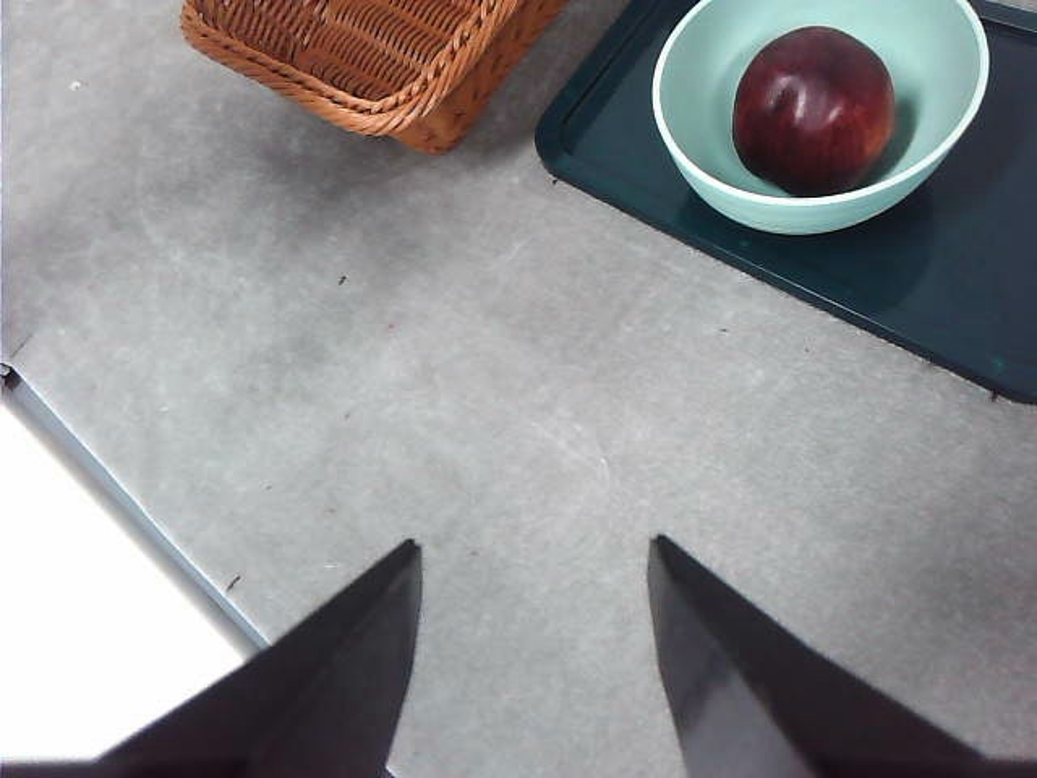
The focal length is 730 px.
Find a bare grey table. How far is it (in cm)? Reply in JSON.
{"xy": [488, 422], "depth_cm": 33.1}
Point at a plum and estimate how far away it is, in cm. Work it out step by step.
Location: (810, 109)
Edge pixels: (742, 76), (885, 148)
Span in the image = √((885 − 742)² + (148 − 76)²) = 160 px
Actual span ≈ 6.3 cm
Distance = focal length × actual span / span in the image = 730 × 6.3 / 160 = 28.7 cm
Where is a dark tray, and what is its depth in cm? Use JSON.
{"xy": [908, 299], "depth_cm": 29.6}
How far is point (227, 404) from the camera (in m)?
0.377
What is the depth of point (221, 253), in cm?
41.6
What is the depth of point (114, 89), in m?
0.497
